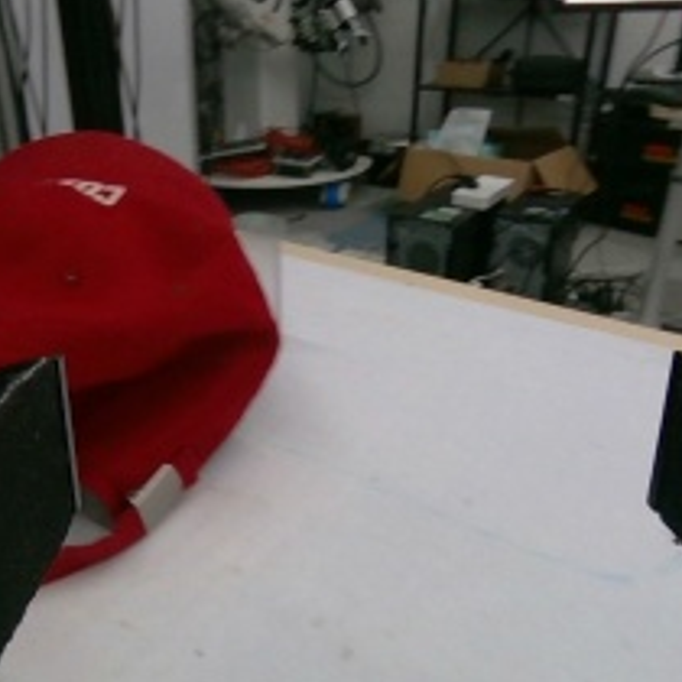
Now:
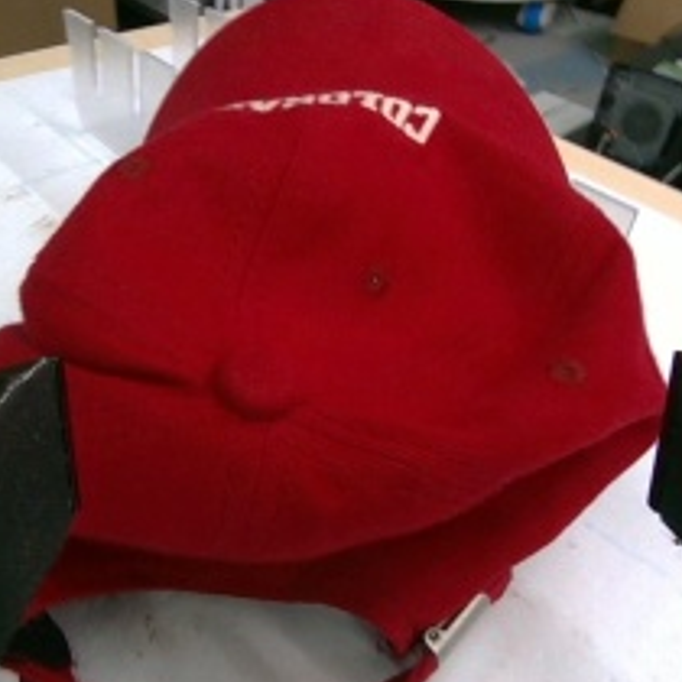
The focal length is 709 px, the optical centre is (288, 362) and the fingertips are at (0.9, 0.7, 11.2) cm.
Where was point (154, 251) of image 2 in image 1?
out of view
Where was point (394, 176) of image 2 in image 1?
[82, 219]
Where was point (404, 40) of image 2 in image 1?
[103, 152]
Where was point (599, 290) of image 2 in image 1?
[208, 257]
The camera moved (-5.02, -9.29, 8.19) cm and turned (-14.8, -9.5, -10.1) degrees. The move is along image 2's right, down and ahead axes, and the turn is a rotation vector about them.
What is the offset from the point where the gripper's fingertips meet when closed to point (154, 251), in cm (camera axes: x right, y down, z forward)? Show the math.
In image 1: out of view, so can't triangulate
Estimated depth ~ 15.4 cm
Right of the camera = (x - centre x) * depth / focal length = (154 - 288) * 15.4 / 709 = -2.9 cm
Down from the camera = (y - centre y) * depth / focal length = (251 - 362) * 15.4 / 709 = -2.4 cm
From the fingertips = (right, down, depth) - fingertips = (-2.9, -2.4, 15.4) - (0.9, 0.7, 11.2) = (-3.8, -3.1, 4.2) cm
Between the fingers? no
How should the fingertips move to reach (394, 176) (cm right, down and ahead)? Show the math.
In image 1: (82, 219)
Lens distortion: small
With the camera's turn undone = (82, 219) rotated by (14.8, 9.5, 10.1) degrees = (238, -5)
Disparity in y = -5 - 176 = -181 px
Pixels from centre = -5 - 362 = -367 px
Depth = (focal length * move down - pixels from centre * move ahead) / disparity = (709 * (-9.29) - (-367) * 8.19) / (-181) = (-6586.61 - (-3005.73)) / (-181) = -3580.88 / (-181) = 19.8 cm
Right of the camera = (x - centre x) * depth / focal length = (394 - 288) * 19.8 / 709 = 3.0 cm
Down from the camera = (y - centre y) * depth / focal length = (176 - 362) * 19.8 / 709 = -5.2 cm
From the fingertips = (right, down, depth) - fingertips = (3.0, -5.2, 19.8) - (0.9, 0.7, 11.2) = (2.1, -5.9, 8.6) cm
Between the fingers? no
